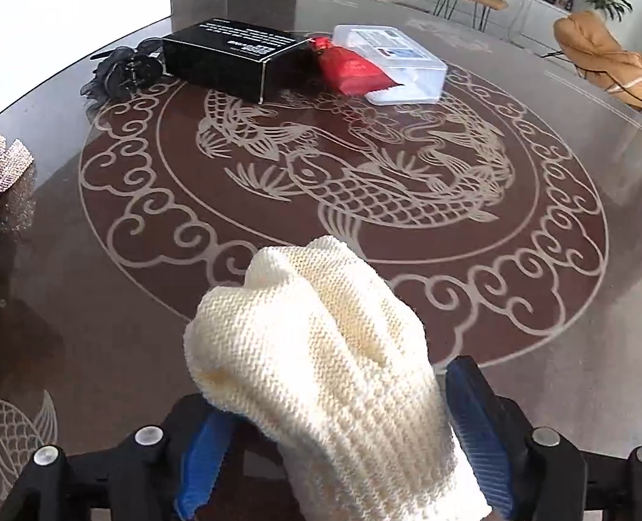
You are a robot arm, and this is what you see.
Operator: Would you say pixel column 241, row 68 is behind pixel column 191, row 262, depth-wise, from the camera's view?
Robot: yes
Operator: I'd like to know which is nearer the camera: pixel column 569, row 10 or pixel column 103, row 141.
Robot: pixel column 103, row 141
Operator: Give me the depth of pixel column 557, row 48. In inches, please.
Robot: 74.6 inches
Operator: Now determine: pixel column 613, row 275 or pixel column 547, row 49, which is farther from the camera?
Robot: pixel column 547, row 49
